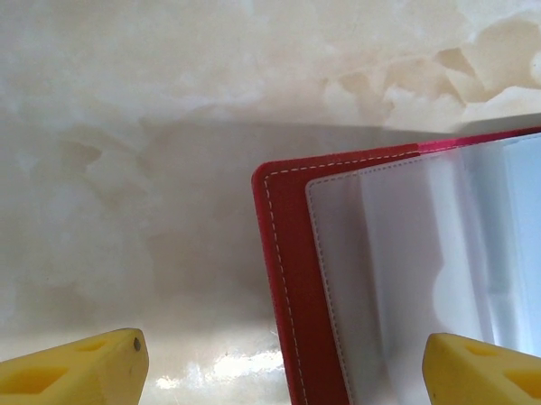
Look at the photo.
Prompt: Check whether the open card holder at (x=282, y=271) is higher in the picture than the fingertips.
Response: Yes.

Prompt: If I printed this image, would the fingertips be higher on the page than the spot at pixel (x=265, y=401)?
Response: Yes.

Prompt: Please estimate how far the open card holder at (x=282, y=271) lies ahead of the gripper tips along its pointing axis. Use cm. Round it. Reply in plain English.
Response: The approach-axis offset between the TCP and the open card holder at (x=282, y=271) is 3 cm.

